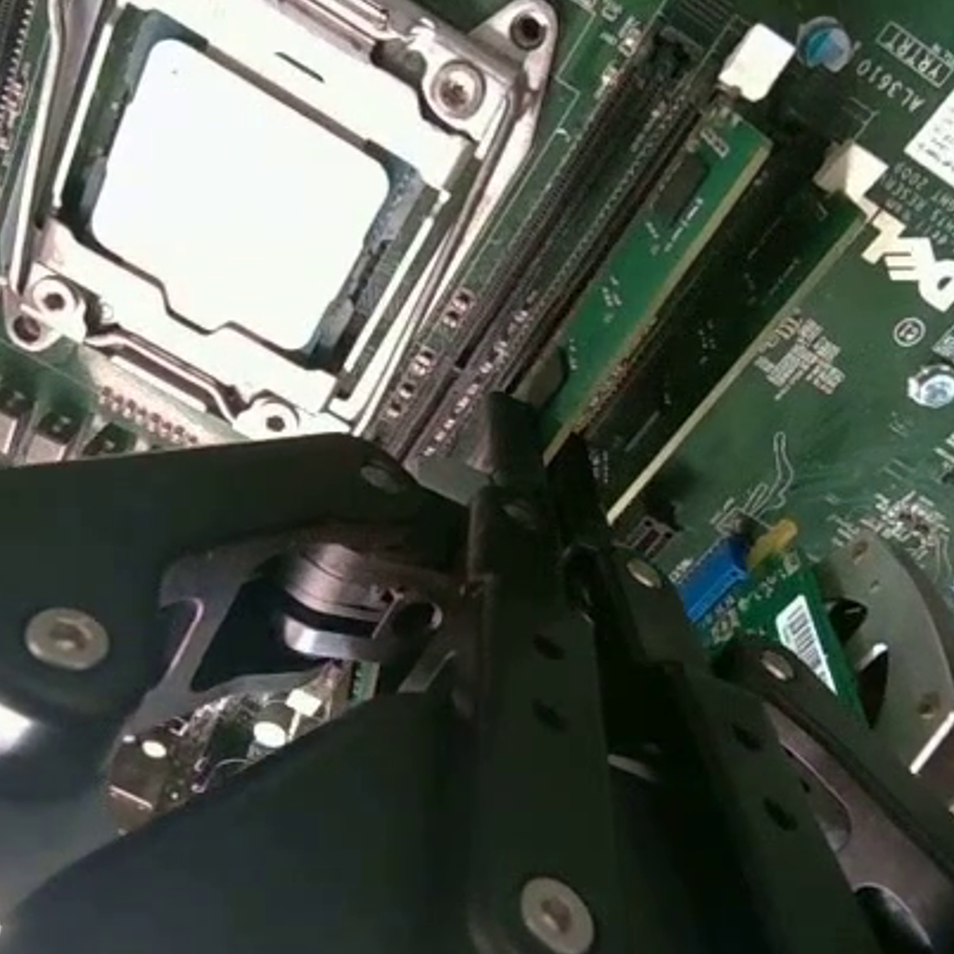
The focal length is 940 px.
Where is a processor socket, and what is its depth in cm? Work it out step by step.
Location: (274, 153)
Endpoints: (40, 125), (474, 238)
Size in the image = sqrt((474 - 40)**2 + (238 - 125)**2) = 448 px
Actual size ~ 7.6 cm
Distance from the camera = focal length * actual size / size in the image = 940 * 7.6 / 448 = 15.9 cm
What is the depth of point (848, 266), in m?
0.159
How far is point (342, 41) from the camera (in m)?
0.144
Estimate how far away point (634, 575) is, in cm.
13.0
